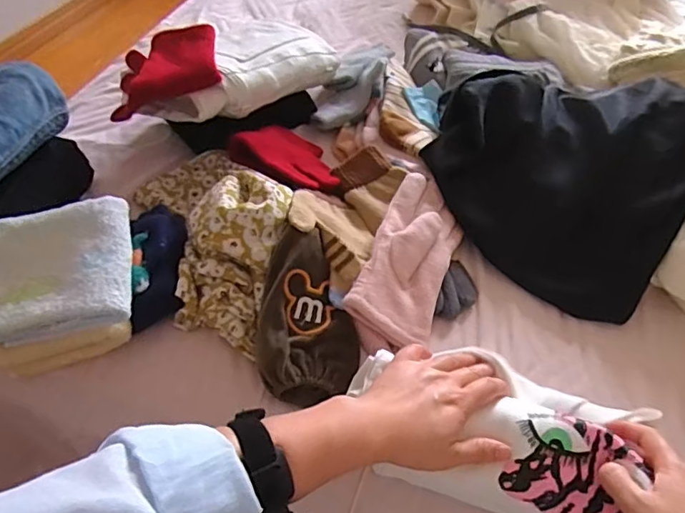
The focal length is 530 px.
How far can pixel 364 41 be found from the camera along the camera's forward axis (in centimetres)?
88.0

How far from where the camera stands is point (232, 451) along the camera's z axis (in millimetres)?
324

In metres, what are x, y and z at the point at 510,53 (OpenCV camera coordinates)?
(0.265, -0.319, 0.842)

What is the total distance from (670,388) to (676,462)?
141 mm

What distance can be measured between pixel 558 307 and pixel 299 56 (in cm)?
43.3

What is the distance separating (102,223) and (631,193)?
535mm

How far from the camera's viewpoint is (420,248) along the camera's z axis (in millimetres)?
542

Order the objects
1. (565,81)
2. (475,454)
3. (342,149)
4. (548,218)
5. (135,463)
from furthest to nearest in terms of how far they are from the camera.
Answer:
(565,81)
(342,149)
(548,218)
(475,454)
(135,463)

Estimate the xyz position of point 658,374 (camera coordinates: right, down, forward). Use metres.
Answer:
(0.305, 0.114, 0.517)

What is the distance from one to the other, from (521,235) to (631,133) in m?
0.166

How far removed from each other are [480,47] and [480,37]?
21mm

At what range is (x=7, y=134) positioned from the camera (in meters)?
0.514

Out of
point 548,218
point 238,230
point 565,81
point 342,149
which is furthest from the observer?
point 565,81

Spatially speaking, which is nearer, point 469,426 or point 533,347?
point 469,426

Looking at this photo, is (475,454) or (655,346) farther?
(655,346)

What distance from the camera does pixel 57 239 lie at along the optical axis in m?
0.478

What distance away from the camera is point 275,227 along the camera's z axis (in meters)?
0.518

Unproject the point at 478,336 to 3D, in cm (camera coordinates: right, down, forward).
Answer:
(13.6, 8.0, 53.5)

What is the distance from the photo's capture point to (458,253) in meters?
0.592

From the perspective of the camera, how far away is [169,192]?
0.626 meters

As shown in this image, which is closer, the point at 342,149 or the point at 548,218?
the point at 548,218

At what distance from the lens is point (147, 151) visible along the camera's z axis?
2.278 ft

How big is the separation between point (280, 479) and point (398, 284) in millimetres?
239
